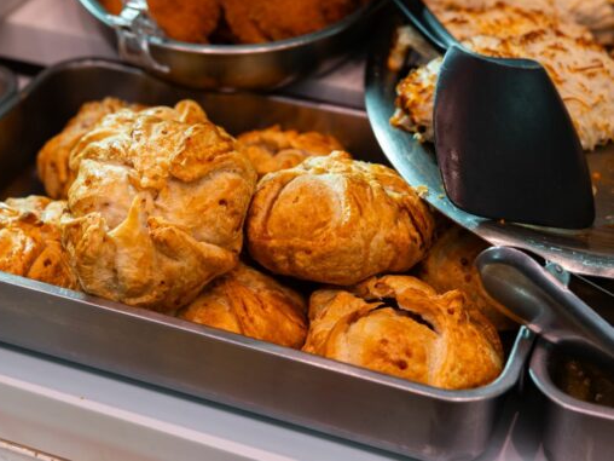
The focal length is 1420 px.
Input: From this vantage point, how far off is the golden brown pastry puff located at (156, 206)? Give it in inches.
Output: 28.8 inches
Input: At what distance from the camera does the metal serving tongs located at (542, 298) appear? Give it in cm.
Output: 68.2 centimetres
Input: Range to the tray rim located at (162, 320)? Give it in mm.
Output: 717 millimetres
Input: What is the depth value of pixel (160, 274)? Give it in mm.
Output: 720 millimetres
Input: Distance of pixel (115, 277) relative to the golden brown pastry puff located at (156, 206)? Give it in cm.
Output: 4.3 centimetres
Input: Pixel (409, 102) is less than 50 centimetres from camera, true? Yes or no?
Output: No
